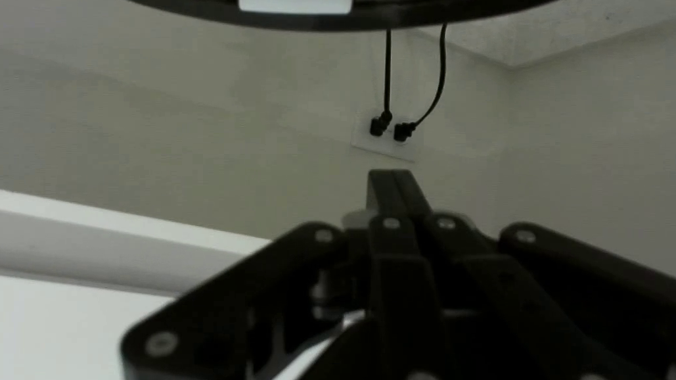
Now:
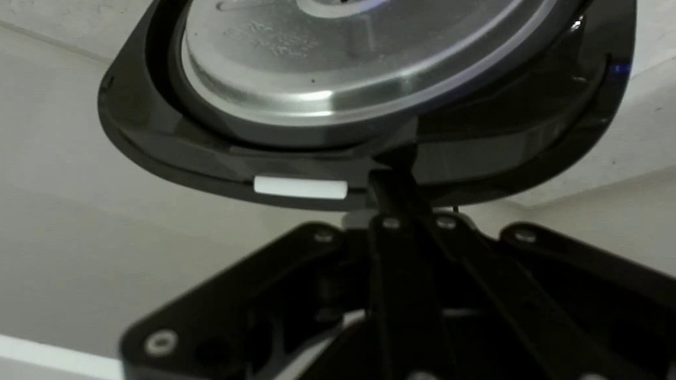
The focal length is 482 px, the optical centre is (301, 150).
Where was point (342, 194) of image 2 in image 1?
[346, 9]
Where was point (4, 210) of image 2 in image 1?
out of view
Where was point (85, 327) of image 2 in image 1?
[65, 185]
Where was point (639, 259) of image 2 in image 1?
[618, 115]
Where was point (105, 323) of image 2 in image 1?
[85, 182]
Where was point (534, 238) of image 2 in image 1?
on the gripper
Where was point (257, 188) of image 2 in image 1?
[242, 6]
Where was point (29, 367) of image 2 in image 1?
[4, 215]
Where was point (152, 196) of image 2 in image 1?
[121, 52]
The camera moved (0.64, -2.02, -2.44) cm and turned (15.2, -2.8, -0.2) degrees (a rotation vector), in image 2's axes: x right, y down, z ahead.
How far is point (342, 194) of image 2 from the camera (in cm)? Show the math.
Match in image 1: (346, 9)
Lens distortion: small
Corrected for the turn = (346, 9) rotated by (-15.2, 2.8, 0.2) degrees = (368, 141)
Disparity in y = 141 - 194 = -53 px
Pixels from centre = 141 - 150 = -9 px
Depth = (focal length * move down - pixels from centre * move ahead) / disparity = (482 * (-2.02) - (-9) * (-2.44)) / (-53) = (-973.64 - 21.96) / (-53) = -995.6 / (-53) = 18.8 cm
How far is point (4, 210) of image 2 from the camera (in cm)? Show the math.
Match in image 1: out of view, so can't triangulate
Depth ~ 56.5 cm
